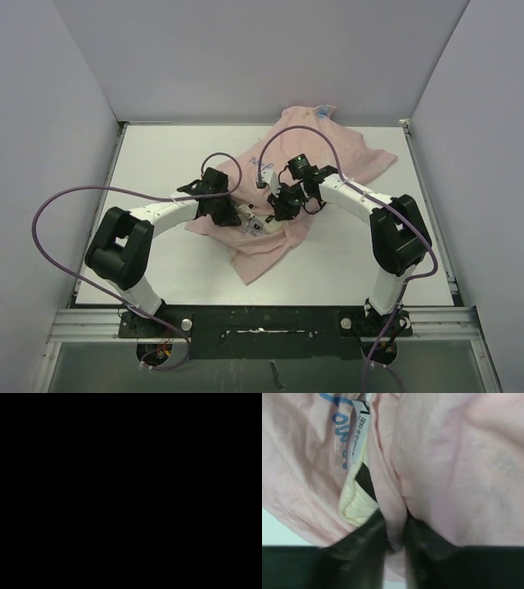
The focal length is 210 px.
tool tip to the pillow located at column 354, row 511 ... 0.031 m
the pillowcase located at column 484, row 456 horizontal side vs hand ... right
the pillowcase located at column 484, row 456 forward distance from tips along the approach axis ... 0.017 m
